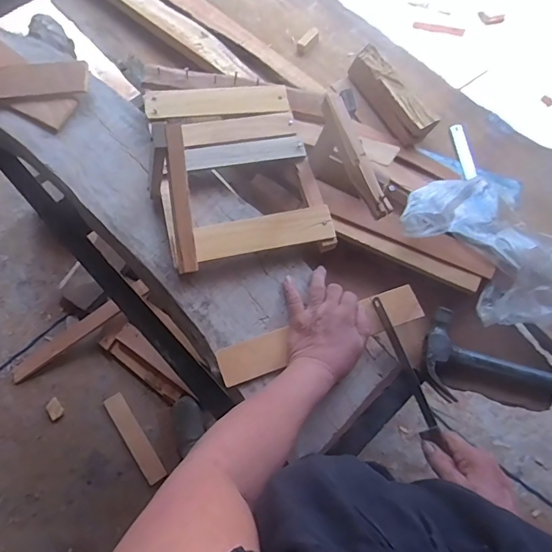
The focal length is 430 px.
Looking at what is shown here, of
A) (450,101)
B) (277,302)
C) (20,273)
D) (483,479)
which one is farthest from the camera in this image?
(20,273)

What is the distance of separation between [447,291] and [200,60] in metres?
0.543

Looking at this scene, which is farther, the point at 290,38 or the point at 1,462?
the point at 1,462

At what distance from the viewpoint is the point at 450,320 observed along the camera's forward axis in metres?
0.598

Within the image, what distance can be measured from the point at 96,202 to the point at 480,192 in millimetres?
550

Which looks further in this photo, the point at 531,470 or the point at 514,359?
the point at 531,470

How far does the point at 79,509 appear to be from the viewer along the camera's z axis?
3.798ft

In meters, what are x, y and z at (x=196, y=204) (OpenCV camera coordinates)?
(-0.109, -0.098, 0.595)

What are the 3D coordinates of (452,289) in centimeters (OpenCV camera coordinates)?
(24.5, 1.8, 60.3)

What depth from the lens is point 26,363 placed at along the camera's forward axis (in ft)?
4.118

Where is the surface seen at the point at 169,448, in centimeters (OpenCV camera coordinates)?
(-29.4, 47.6, 119.7)

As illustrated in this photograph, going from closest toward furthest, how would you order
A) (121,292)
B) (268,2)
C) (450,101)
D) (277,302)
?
(277,302) → (121,292) → (450,101) → (268,2)

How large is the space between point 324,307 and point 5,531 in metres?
1.144

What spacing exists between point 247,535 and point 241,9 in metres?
0.860

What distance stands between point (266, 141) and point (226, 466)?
17.58 inches

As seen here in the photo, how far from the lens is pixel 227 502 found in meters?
0.262

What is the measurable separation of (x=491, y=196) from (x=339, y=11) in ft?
1.533

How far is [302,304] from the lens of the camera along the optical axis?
0.538 m

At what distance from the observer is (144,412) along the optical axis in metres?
1.226

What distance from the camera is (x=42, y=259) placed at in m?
1.377

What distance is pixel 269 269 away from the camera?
1.882 ft

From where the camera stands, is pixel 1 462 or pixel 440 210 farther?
pixel 1 462

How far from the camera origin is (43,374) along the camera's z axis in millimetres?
1237
